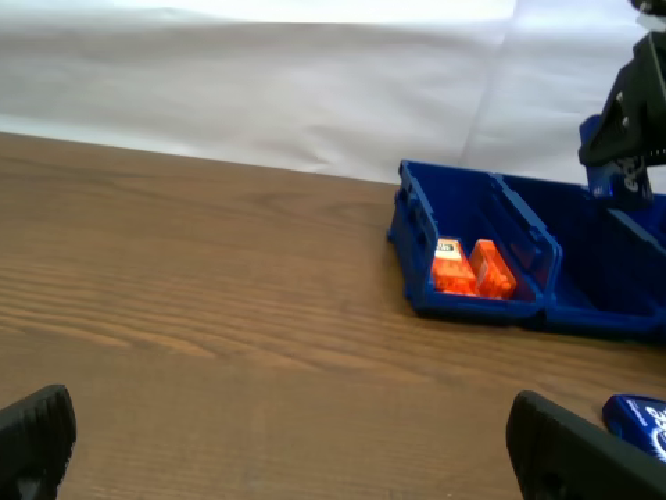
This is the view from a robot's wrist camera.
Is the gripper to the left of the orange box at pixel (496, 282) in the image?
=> Yep.
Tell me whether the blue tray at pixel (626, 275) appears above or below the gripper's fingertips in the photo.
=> Above.
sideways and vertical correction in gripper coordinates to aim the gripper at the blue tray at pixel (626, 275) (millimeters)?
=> 283 mm right, 119 mm down.
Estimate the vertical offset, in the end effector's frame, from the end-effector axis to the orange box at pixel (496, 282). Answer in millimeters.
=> 114 mm down.
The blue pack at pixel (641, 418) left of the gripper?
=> Nope.
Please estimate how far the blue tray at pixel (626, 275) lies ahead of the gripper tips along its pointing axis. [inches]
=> 11 in.
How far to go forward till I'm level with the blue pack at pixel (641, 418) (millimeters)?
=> 150 mm.
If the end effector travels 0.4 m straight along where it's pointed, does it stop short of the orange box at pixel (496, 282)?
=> Nope.
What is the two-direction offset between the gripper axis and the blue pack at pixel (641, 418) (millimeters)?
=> 220 mm right, 147 mm down.
